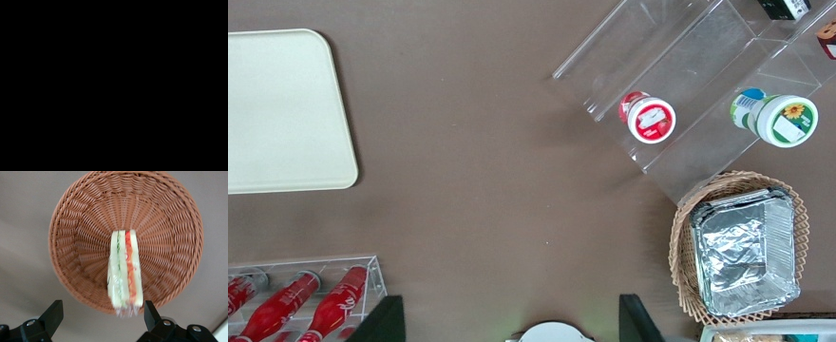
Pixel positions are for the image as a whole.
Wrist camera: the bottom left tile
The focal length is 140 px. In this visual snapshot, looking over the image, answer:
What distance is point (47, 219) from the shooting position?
1.027 ft

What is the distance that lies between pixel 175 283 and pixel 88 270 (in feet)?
0.640

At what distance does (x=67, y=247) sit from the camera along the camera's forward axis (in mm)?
296

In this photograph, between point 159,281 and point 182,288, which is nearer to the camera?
point 182,288

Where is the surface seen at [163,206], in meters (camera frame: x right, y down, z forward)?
(0.096, -0.104, 0.274)

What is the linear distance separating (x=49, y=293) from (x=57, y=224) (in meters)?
0.204

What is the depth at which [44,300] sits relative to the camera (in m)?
0.372

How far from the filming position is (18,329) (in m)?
0.103

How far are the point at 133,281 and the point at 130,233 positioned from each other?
0.100 meters

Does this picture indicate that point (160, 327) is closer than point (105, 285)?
Yes

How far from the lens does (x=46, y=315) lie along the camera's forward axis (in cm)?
11.6

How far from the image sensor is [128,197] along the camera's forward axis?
0.916 ft

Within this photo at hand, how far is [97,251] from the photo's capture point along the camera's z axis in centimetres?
30.9

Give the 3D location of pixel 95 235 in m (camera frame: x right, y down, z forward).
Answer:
(-0.043, -0.049, 0.301)

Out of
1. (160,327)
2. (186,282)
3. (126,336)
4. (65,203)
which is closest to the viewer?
(160,327)

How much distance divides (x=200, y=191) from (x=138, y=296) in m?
0.245

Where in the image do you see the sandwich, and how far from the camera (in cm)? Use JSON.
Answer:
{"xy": [125, 274], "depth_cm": 22.7}

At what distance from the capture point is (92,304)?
11.82 inches
